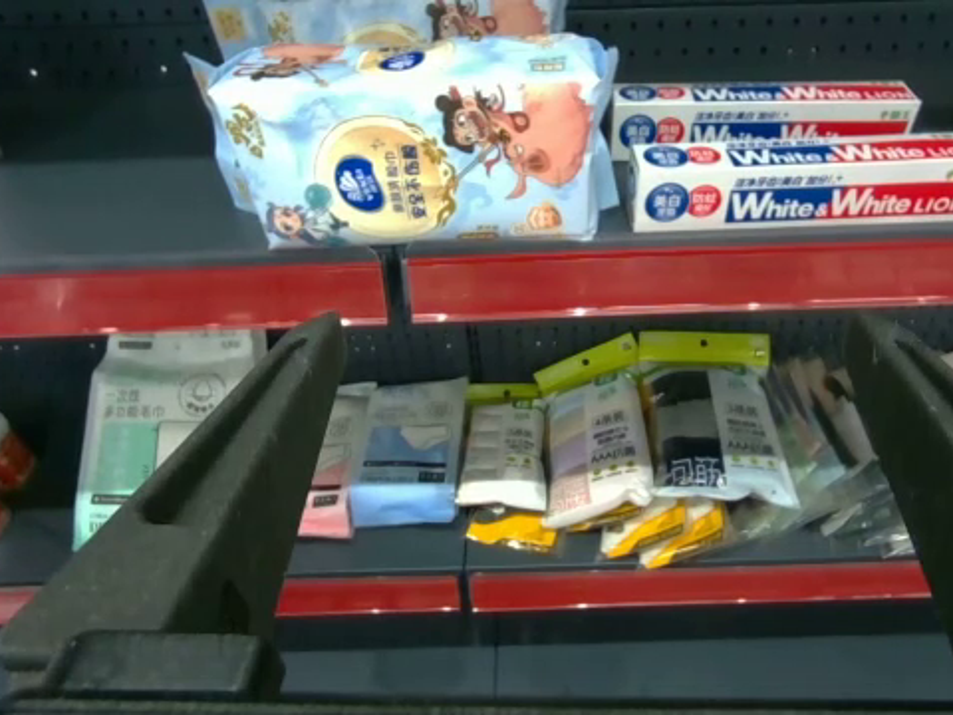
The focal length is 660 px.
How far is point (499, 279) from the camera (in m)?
0.41
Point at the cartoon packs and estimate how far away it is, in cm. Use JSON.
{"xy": [404, 130], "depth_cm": 35.3}
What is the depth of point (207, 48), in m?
0.61
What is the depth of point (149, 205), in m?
0.46
